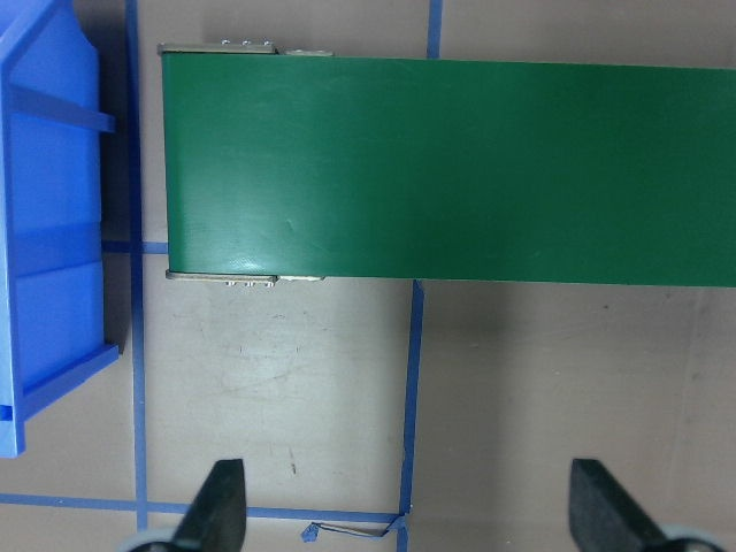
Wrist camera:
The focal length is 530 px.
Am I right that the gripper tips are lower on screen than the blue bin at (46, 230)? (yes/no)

Yes.

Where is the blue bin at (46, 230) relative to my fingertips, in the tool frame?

23.7 cm left, then 6.6 cm up, then 21.2 cm forward.

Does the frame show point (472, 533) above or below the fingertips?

Below.

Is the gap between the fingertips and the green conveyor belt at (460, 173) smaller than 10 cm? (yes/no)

No.

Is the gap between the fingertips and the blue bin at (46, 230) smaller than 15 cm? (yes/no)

No.

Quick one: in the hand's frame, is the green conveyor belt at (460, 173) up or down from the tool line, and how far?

10.6 cm up.

